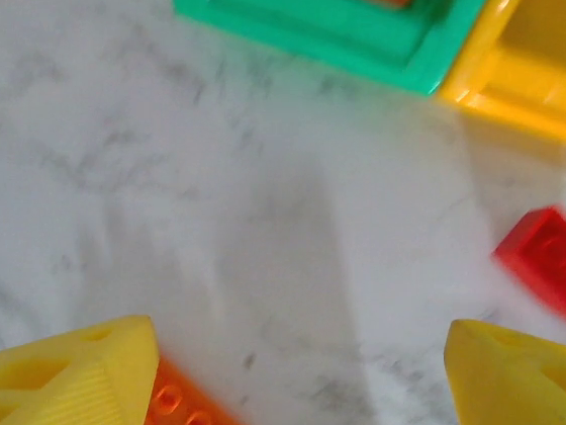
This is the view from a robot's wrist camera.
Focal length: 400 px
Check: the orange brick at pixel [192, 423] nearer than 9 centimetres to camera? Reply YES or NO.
NO

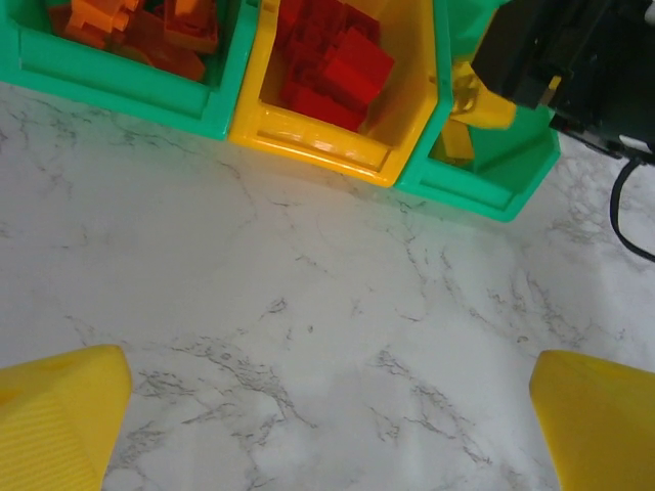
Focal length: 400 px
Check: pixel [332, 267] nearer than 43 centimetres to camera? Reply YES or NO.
YES

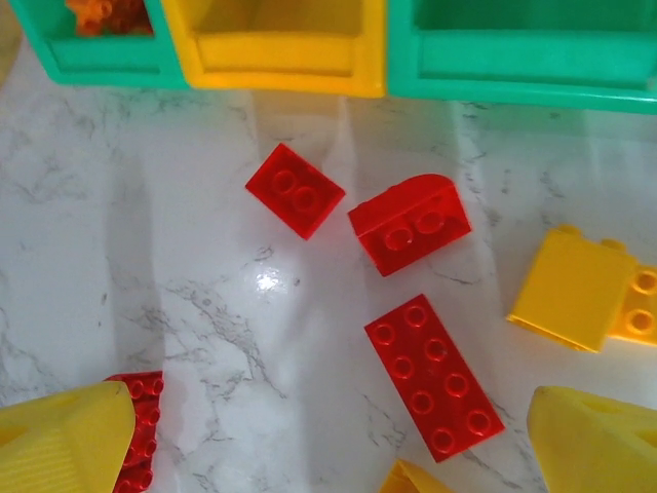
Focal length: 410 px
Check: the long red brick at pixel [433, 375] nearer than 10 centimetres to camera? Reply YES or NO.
NO

